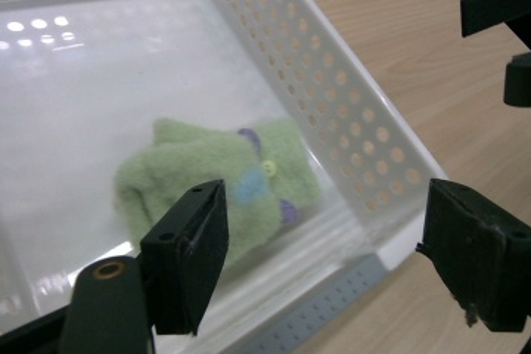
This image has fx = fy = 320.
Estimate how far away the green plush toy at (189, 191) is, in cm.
18.2
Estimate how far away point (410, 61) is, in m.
0.343
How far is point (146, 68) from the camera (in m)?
0.237
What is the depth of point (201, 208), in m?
0.084
